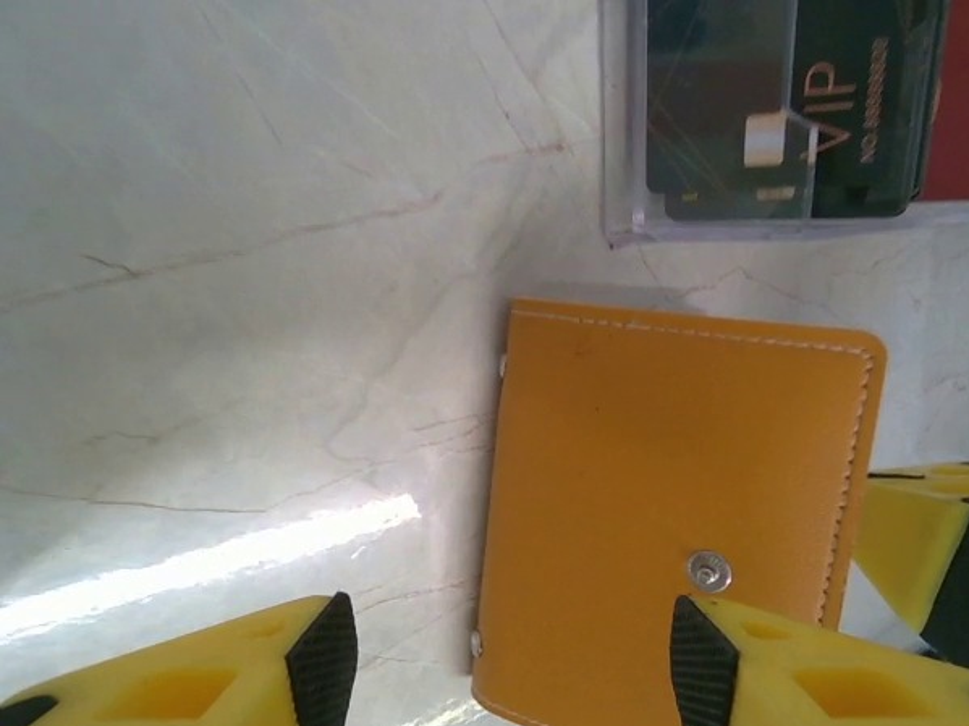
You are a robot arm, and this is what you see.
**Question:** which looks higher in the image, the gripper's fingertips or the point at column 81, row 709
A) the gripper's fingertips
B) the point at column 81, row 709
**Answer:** A

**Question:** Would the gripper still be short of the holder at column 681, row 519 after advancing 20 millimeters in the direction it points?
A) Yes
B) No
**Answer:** A

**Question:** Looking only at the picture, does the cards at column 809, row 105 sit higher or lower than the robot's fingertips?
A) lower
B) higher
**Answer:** B

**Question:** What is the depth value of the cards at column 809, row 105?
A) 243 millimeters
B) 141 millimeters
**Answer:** B

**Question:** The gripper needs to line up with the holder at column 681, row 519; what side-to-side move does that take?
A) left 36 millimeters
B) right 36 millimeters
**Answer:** B

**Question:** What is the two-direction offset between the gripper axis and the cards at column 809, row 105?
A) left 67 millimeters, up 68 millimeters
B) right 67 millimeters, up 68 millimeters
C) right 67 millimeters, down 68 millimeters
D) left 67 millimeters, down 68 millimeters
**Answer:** B

